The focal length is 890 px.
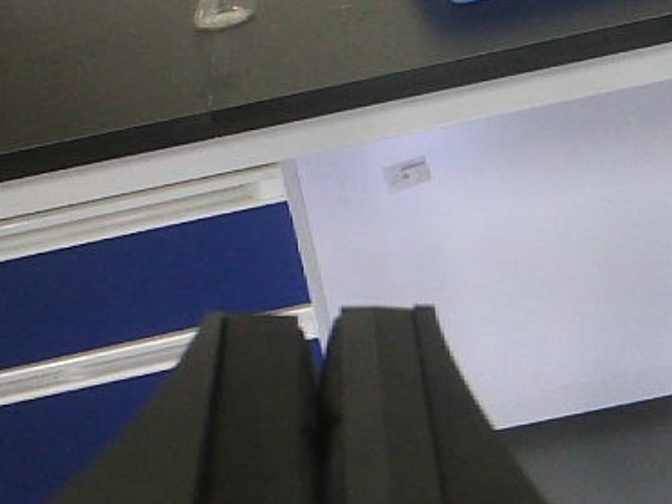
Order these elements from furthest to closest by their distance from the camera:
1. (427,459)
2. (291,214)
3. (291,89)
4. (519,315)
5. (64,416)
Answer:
(519,315) → (64,416) → (291,214) → (291,89) → (427,459)

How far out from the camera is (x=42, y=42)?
95.8 cm

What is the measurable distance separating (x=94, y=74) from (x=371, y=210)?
45.4 cm

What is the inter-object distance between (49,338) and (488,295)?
2.128 feet

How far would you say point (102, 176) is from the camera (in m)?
0.724

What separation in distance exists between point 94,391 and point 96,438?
52 mm

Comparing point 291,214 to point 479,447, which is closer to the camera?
point 479,447

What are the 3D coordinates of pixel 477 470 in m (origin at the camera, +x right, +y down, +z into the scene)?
(0.013, 0.020, 0.087)

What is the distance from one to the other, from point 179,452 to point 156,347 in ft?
2.469

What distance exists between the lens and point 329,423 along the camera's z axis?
96 mm

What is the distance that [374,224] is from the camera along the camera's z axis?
3.885 feet

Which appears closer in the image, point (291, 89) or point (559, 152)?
point (291, 89)

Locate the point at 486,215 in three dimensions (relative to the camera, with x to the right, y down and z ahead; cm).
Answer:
(20.1, -4.9, 119.4)

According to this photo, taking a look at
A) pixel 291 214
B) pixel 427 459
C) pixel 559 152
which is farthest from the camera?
pixel 559 152

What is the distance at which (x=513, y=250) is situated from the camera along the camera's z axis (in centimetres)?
122.5

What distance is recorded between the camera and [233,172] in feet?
2.455

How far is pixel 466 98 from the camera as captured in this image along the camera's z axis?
0.717 m

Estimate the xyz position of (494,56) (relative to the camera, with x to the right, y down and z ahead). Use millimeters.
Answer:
(126, -155, 696)

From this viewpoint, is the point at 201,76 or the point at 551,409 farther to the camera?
the point at 551,409

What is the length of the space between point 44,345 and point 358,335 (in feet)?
2.480

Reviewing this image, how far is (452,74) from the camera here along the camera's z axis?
701 mm

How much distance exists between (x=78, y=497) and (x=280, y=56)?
724mm

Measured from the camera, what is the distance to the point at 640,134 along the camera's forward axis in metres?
1.159
